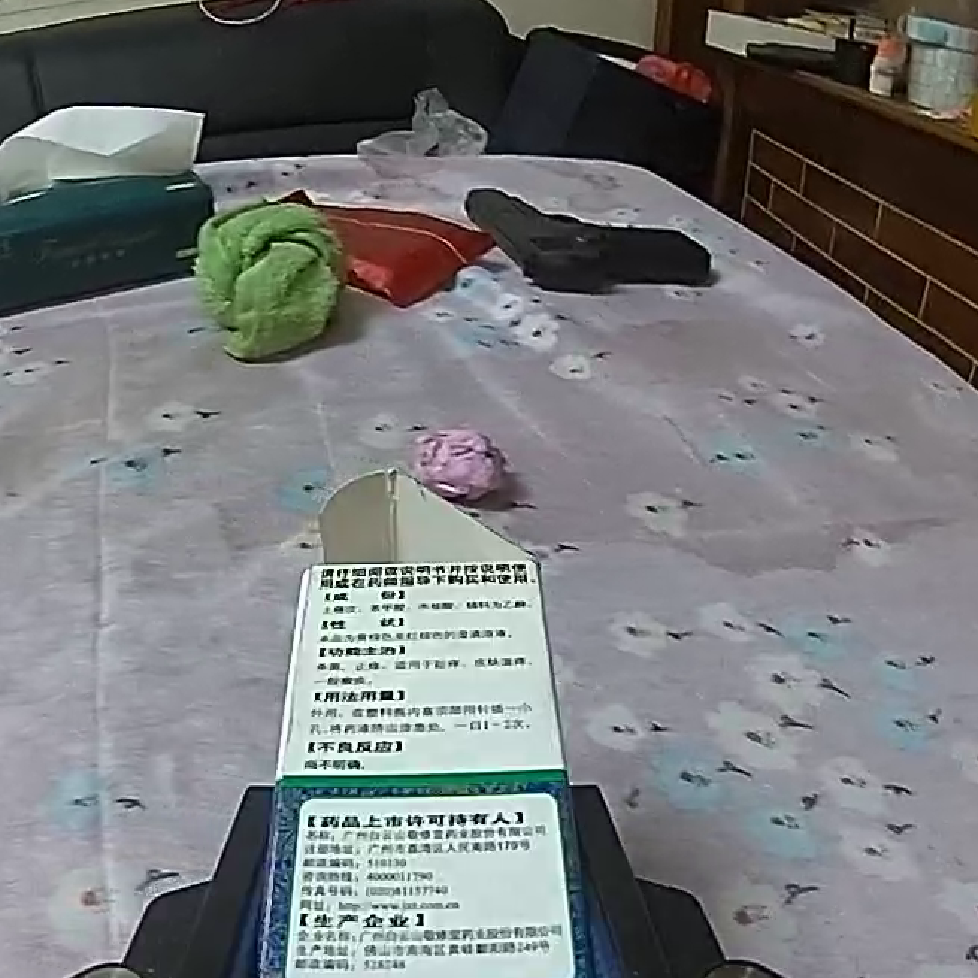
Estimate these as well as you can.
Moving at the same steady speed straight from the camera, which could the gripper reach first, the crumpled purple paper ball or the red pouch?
the crumpled purple paper ball

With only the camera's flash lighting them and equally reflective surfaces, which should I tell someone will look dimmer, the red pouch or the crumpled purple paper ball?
the red pouch

